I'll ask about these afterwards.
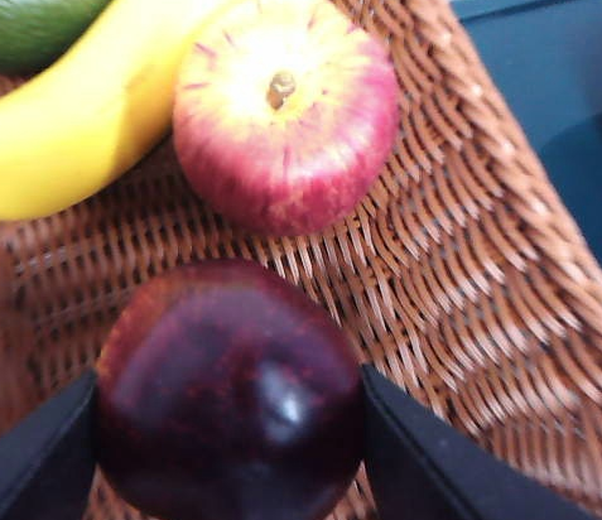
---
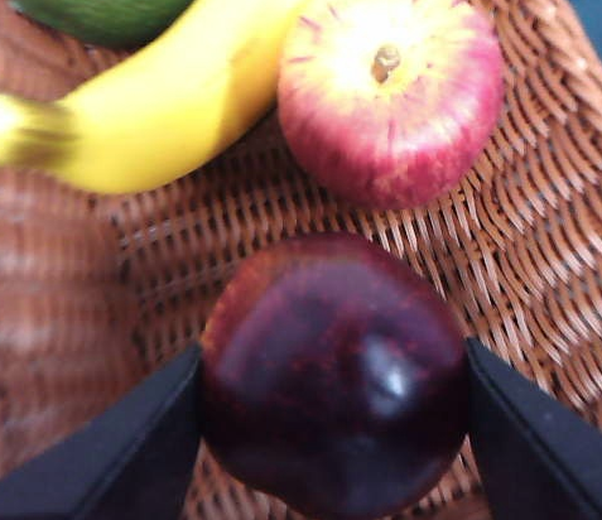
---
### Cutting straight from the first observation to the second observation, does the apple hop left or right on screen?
right

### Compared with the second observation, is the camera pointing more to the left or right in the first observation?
right

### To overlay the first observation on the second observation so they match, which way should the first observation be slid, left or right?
right

